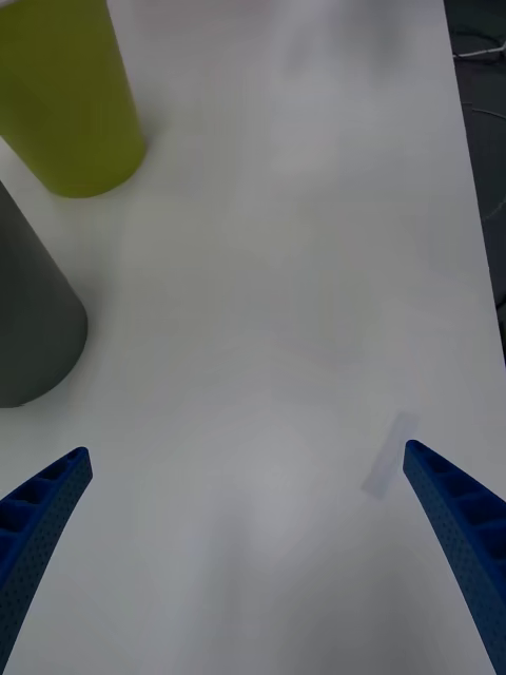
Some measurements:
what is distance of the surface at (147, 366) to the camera Around 429 millimetres.
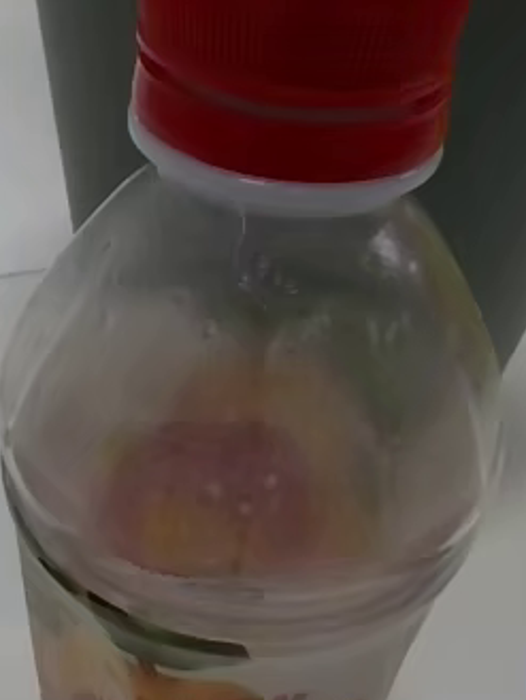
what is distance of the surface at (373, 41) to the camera Around 73 millimetres.
